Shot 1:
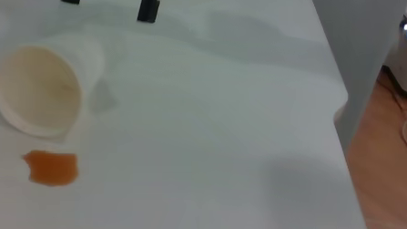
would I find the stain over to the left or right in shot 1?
left
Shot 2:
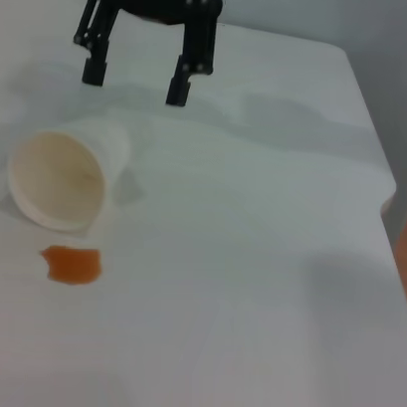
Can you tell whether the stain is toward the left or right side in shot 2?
left
